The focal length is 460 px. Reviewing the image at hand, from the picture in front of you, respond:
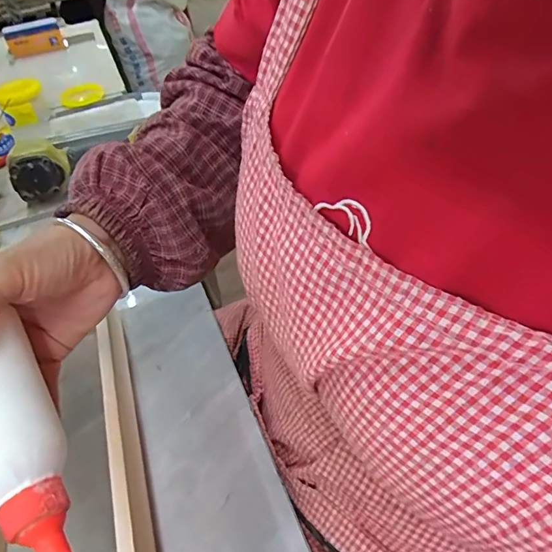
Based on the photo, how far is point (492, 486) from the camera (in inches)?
5.53

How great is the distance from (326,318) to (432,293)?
0.151 feet

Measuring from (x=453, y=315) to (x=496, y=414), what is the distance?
0.097 ft

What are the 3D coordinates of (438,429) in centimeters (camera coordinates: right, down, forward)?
(5.0, 4.8, 14.7)

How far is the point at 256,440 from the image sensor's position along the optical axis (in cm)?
31.8

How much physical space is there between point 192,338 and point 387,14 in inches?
11.58

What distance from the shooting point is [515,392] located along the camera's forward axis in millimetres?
130

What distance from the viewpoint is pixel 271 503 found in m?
0.288

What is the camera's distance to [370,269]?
0.154 metres

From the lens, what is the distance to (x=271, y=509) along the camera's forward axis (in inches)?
11.22

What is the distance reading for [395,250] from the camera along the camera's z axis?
147 millimetres

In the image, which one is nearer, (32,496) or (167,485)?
(32,496)

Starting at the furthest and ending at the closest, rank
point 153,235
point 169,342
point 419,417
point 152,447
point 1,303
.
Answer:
point 169,342
point 152,447
point 153,235
point 1,303
point 419,417

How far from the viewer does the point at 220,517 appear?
28.2cm

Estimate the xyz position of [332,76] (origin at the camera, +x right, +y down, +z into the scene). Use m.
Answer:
(0.020, -0.074, 0.175)

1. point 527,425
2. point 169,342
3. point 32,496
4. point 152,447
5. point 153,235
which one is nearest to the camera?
point 527,425

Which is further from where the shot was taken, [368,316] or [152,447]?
[152,447]

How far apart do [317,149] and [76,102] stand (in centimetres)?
79.8

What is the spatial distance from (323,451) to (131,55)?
2224 mm

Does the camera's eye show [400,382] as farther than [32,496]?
No

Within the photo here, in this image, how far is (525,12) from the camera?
107 millimetres

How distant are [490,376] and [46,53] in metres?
1.247

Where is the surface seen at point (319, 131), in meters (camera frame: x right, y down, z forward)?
(0.016, -0.055, 0.178)
